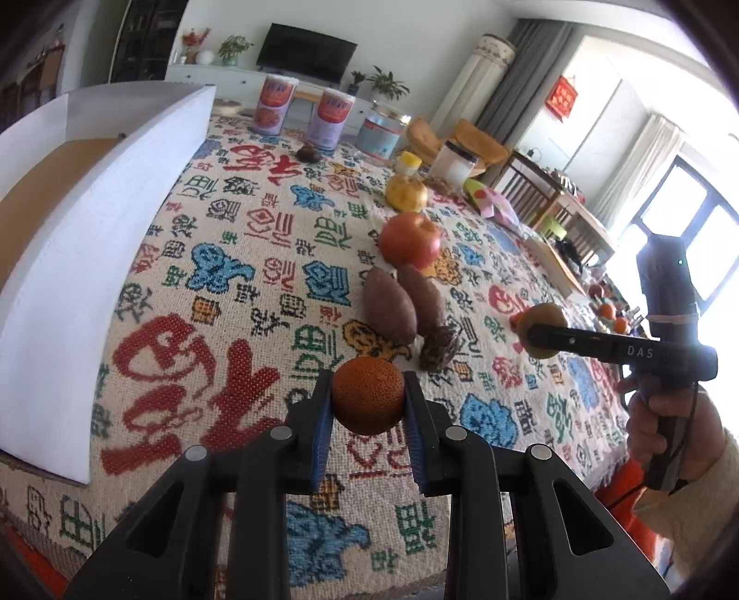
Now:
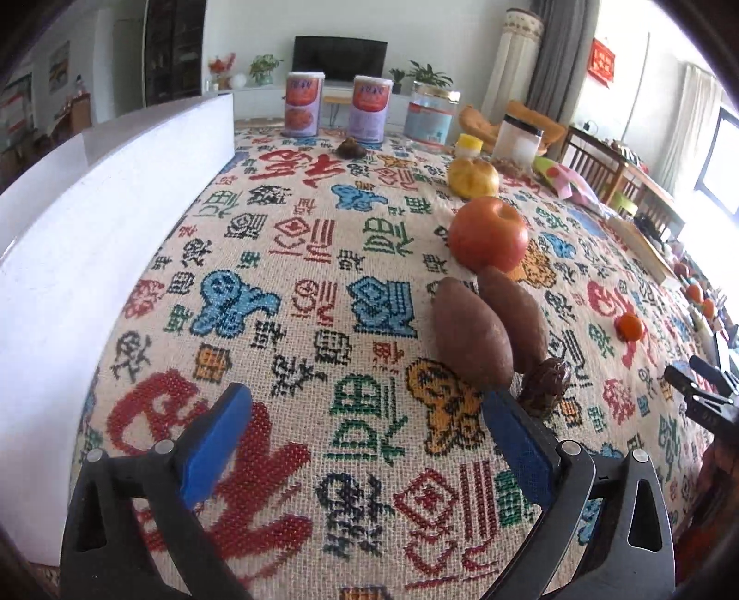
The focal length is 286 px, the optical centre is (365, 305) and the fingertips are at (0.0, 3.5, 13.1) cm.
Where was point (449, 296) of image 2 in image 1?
[374, 279]
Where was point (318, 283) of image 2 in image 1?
[282, 261]
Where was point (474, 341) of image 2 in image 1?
[390, 310]
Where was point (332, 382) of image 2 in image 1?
[293, 329]
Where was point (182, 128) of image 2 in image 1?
[177, 118]
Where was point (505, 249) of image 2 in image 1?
[421, 252]
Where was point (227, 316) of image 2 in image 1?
[215, 278]
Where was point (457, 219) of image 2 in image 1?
[387, 226]
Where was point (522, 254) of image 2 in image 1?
[434, 257]
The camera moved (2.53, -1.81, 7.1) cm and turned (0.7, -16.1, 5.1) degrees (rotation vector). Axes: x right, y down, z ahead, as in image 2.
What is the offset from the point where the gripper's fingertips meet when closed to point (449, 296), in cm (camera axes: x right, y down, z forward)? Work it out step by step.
Same point in image 1: (374, 279)
Lens distortion: small
Corrected for the turn = (374, 279) rotated by (-0.7, 16.1, -5.1) degrees = (455, 277)
Parallax in y = 277 − 296 = -19 px
Pixels from centre = 277 − 305 = -28 px
Depth = (focal length × move down − pixels from centre × move ahead) ÷ parallax = (286 × (-1.81) − (-28) × 7.1) ÷ (-19) = (-517.66 − (-198.8)) ÷ (-19) = -318.86 ÷ (-19) = 16.8 cm
Right of the camera ≈ 5.1 cm
Down from the camera ≈ -0.6 cm
From the fingertips = (right, down, depth) − fingertips = (5.1, -0.6, 16.8) − (0.0, 3.5, 13.1) = (5.1, -4.1, 3.7) cm
Would closing now pinch that exact spot? no
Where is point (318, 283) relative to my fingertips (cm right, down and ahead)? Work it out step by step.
Same point in image 1: (282, 261)
Lens distortion: too large to triangulate
Estimated depth ≈ 19.4 cm
Right of the camera = (x − centre x) × depth ÷ focal length = (318 − 365) × 19.4 ÷ 286 = -3.2 cm
Down from the camera = (y − centre y) × depth ÷ focal length = (283 − 305) × 19.4 ÷ 286 = -1.5 cm
From the fingertips = (right, down, depth) − fingertips = (-3.2, -1.5, 19.4) − (0.0, 3.5, 13.1) = (-3.2, -5.0, 6.3) cm
Would closing now pinch that exact spot? no
